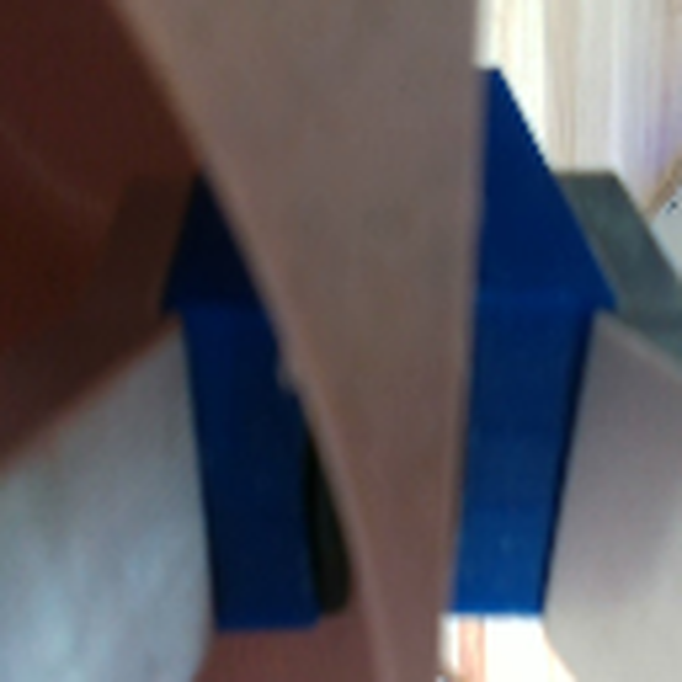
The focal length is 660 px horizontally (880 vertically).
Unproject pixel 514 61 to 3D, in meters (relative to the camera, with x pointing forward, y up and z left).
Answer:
(0.609, 0.191, -0.158)

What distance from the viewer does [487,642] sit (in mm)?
911

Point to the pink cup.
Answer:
(322, 295)

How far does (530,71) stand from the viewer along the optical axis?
0.61 m

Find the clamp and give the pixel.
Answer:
(375,402)

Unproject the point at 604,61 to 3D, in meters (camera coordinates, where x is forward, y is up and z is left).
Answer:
(0.611, 0.192, -0.242)

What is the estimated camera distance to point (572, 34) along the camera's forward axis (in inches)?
23.75

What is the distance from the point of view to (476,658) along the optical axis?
36.26 inches

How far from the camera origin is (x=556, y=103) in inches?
24.44

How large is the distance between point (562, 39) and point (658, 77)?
0.10 m

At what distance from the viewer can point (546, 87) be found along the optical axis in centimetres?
61.6

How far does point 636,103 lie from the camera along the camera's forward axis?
0.62 m

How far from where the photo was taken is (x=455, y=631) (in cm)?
91.4
